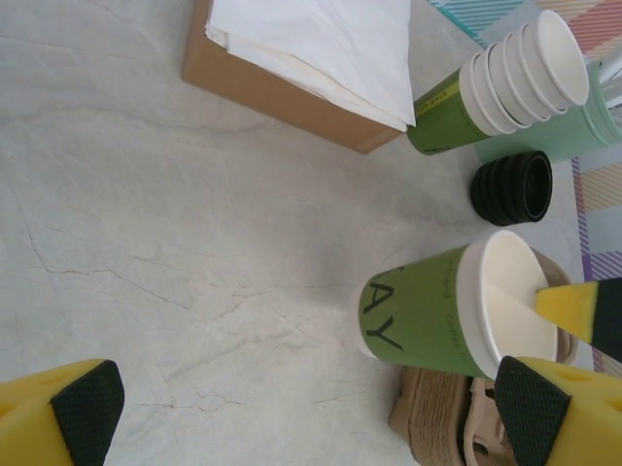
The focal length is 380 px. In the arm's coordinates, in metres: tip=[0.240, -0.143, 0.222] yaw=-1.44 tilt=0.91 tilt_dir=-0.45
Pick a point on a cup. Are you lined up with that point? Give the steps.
Cup: at (452, 311)
Where the gripper would land if it went straight down: (129, 354)
Error right in the image ~ 0.126 m
Error up in the image ~ 0.023 m
Image right, in the arm's axes = (cos(yaw), sin(yaw)) = (cos(-1.44), sin(-1.44)) = (0.130, -0.991)
Image up, in the arm's axes = (-sin(yaw), cos(yaw)) = (0.991, 0.130)
Move = error right * image right + error up * image up = 0.126 * (0.130, -0.991) + 0.023 * (0.991, 0.130) = (0.039, -0.122) m
Target = tip + move = (0.240, -0.143) + (0.039, -0.122) = (0.279, -0.265) m
Length of the move = sqrt(0.039**2 + (-0.122)**2) = 0.128 m
Lined up (within 0.02 m)? 0.128 >= 0.02, so no
